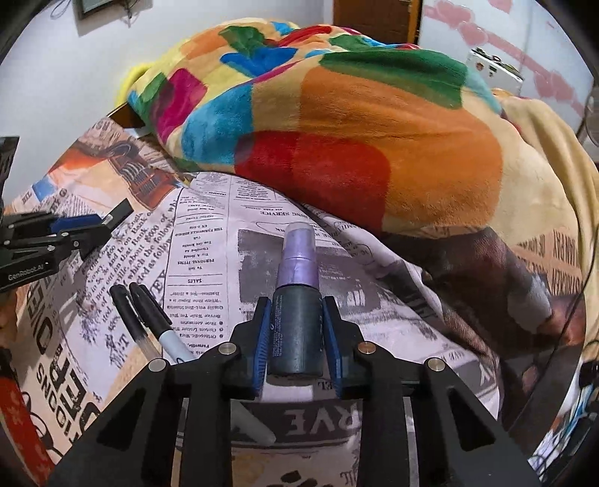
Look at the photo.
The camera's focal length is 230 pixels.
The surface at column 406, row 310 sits 13 centimetres from the camera.
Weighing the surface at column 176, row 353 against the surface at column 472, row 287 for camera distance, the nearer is the surface at column 176, row 353.
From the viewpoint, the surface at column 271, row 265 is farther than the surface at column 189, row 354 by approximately 4 centimetres.
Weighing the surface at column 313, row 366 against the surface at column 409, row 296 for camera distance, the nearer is the surface at column 313, row 366.
